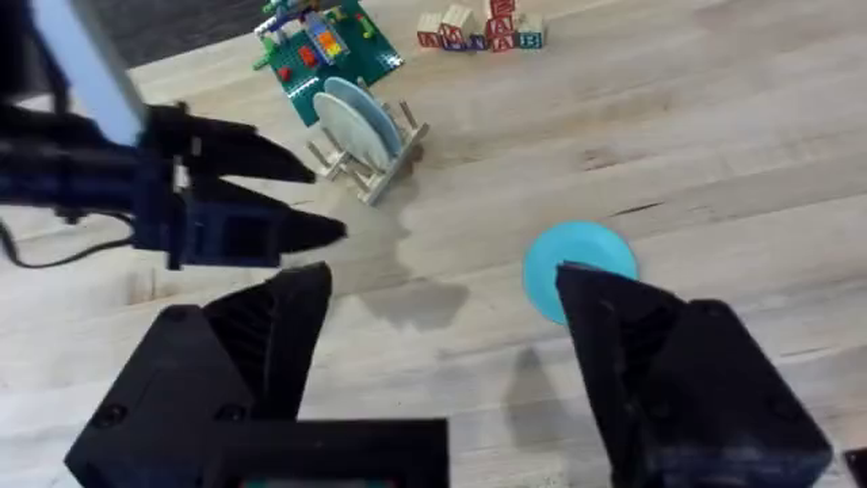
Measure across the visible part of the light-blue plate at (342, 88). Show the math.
Physical span ≈ 10.7 cm
Edges: (332, 77), (401, 146)
Span in the image = √((401 − 332)² + (146 − 77)²) = 98 px
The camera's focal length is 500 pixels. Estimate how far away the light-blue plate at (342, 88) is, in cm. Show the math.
Depth = focal length × physical span / span in the image = 500 × 10.7 / 98 = 54.6 cm
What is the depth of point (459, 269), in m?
0.56
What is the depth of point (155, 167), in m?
0.28
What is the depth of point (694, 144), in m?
0.55
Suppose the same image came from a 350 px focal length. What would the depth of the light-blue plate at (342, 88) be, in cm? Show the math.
Depth = focal length × physical span / span in the image = 350 × 10.7 / 98 = 38.2 cm
